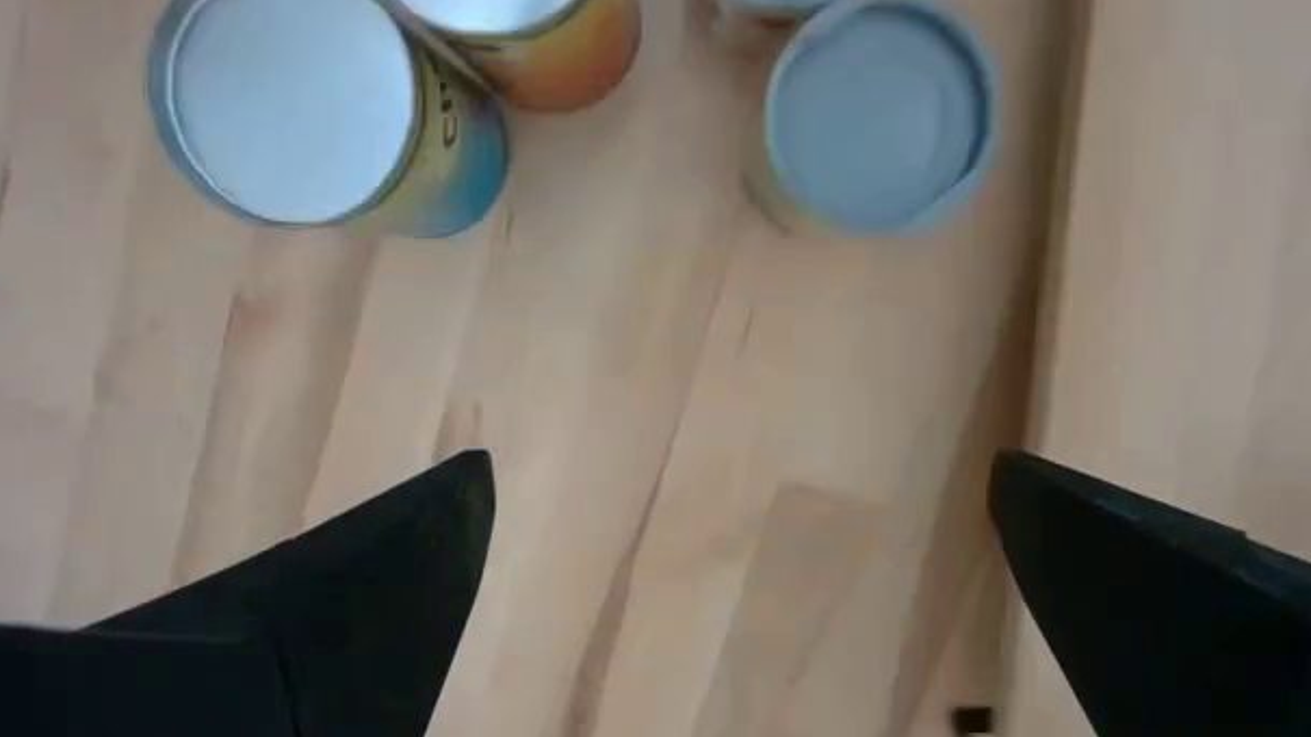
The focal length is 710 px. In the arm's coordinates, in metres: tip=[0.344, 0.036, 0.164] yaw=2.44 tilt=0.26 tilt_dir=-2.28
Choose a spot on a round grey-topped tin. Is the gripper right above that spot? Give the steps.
Round grey-topped tin: at (880, 87)
Spot straight below the gripper: (712, 357)
Gap right in the picture ≈ 0.044 m
Gap up in the picture ≈ 0.083 m
Picture right, in the arm's axes = (cos(yaw), sin(yaw)) = (cos(2.44), sin(2.44)) = (-0.764, 0.645)
Picture up, in the arm's axes = (-sin(yaw), cos(yaw)) = (-0.645, -0.764)
Move = gap right * picture right + gap up * picture up = 0.044 * (-0.764, 0.645) + 0.083 * (-0.645, -0.764) = (-0.087, -0.035) m
Goal = tip + move = (0.344, 0.036) + (-0.087, -0.035) = (0.257, 0.001) m
Length of the move = sqrt((-0.087)^2 + (-0.035)^2) = 0.094 m
Lined up (within 0.02 m)? 0.094 >= 0.02, so no
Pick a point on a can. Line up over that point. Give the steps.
Can: at (328, 131)
Spot straight below the gripper: (712, 357)
Gap right in the picture ≈ -0.102 m
Gap up in the picture ≈ 0.068 m
Picture right, in the arm's axes = (cos(yaw), sin(yaw)) = (cos(2.44), sin(2.44)) = (-0.764, 0.645)
Picture up, in the arm's axes = (-sin(yaw), cos(yaw)) = (-0.645, -0.764)
Move = gap right * picture right + gap up * picture up = -0.102 * (-0.764, 0.645) + 0.068 * (-0.645, -0.764) = (0.034, -0.118) m
Goal = tip + move = (0.344, 0.036) + (0.034, -0.118) = (0.378, -0.082) m
Length of the move = sqrt(0.034^2 + (-0.118)^2) = 0.123 m
Lined up to begin with (within 0.02 m)? 0.123 >= 0.02, so no
